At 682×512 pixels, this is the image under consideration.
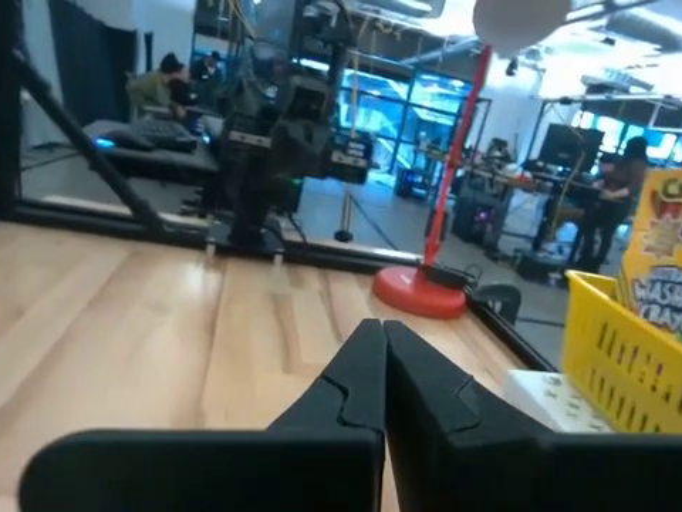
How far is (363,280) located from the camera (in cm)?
76.9

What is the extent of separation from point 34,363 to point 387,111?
15.345ft

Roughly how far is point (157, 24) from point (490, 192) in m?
3.646

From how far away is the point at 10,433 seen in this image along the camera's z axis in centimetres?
31.1

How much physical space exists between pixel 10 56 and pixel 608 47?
5.462 metres

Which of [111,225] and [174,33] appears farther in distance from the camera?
[174,33]

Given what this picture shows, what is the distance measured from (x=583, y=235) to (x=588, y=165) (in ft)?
2.273

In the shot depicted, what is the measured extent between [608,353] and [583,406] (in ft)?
0.115

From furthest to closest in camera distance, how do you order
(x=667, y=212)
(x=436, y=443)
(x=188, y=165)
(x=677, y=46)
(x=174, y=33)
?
(x=677, y=46)
(x=174, y=33)
(x=188, y=165)
(x=667, y=212)
(x=436, y=443)

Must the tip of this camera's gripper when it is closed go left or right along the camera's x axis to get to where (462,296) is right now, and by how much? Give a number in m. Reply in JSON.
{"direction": "right", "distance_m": 0.180}

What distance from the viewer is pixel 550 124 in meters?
4.680

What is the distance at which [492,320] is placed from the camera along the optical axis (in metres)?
0.684

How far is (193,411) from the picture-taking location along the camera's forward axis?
0.370 meters

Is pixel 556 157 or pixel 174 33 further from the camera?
pixel 556 157

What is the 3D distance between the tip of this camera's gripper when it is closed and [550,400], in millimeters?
166

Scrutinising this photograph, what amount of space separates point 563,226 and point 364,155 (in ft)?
15.039

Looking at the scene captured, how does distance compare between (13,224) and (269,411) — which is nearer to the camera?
(269,411)

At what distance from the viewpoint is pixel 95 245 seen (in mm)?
653

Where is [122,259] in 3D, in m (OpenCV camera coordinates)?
(-0.297, 0.005, 0.629)

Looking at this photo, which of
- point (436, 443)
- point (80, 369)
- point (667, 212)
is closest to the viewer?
point (436, 443)

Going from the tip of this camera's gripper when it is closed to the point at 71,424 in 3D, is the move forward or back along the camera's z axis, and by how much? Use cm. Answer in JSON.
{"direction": "forward", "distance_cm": 22.0}

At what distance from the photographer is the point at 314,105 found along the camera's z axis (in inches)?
22.52

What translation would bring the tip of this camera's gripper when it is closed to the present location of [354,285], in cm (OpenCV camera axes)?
(1.0, 2.7, 62.8)

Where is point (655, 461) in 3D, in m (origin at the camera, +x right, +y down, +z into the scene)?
(0.024, 0.015, 0.034)

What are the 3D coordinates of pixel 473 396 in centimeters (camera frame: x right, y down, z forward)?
(2.0, 2.1, 6.8)

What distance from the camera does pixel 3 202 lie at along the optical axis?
2.197 feet

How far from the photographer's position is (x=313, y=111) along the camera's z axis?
0.574m
